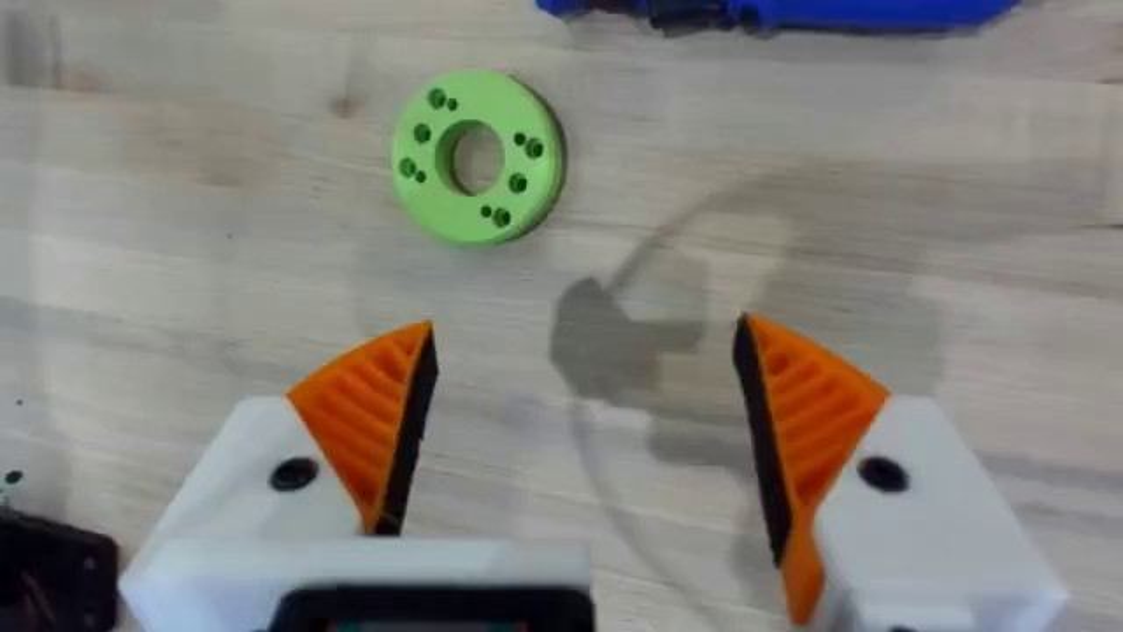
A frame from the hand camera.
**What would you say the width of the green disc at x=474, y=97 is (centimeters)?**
about 8.9 cm

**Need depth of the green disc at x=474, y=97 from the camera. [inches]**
about 12.6 in

